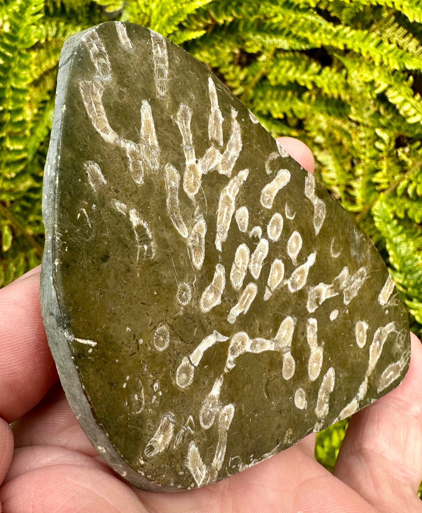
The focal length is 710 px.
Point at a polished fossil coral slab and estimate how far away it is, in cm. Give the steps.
Location: (199, 273)
Opposite edges: (91, 29), (281, 449)
Span in the image = sqrt((281 - 91)^2 + (449 - 29)^2) = 461 px
True span ≈ 8.5 cm
Depth = focal length * true span / span in the image = 710 * 8.5 / 461 = 13.1 cm
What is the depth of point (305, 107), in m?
0.19
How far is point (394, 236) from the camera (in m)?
0.18
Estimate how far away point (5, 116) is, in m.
0.16
